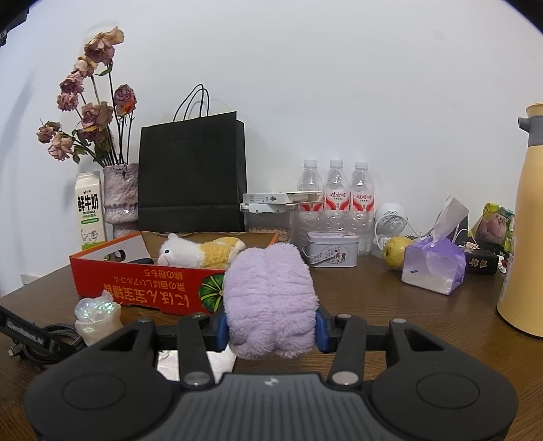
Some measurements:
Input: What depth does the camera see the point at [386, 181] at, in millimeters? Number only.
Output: 584
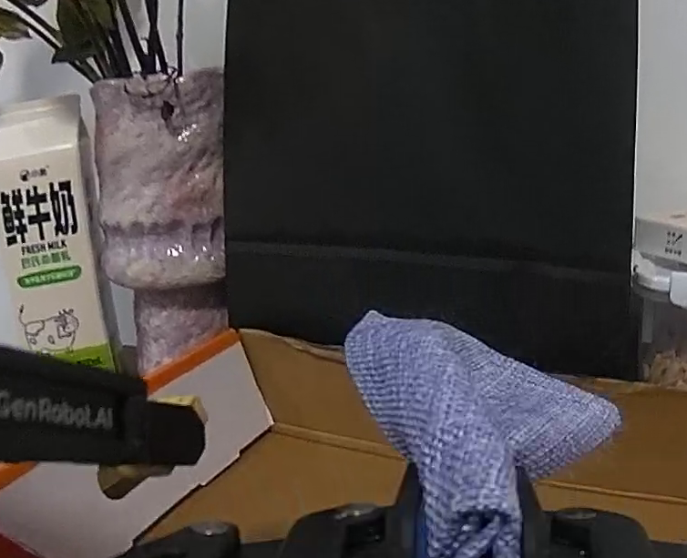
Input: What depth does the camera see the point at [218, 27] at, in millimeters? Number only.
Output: 532
